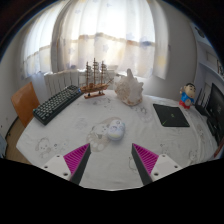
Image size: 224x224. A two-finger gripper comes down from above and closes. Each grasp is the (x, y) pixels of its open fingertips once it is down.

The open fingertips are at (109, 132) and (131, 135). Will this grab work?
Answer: No

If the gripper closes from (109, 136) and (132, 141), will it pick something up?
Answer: No

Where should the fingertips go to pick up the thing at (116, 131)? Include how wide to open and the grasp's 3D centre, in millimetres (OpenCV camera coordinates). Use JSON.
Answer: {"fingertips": [[106, 127], [126, 132]], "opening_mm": 82, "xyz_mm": [17, 72, 332]}

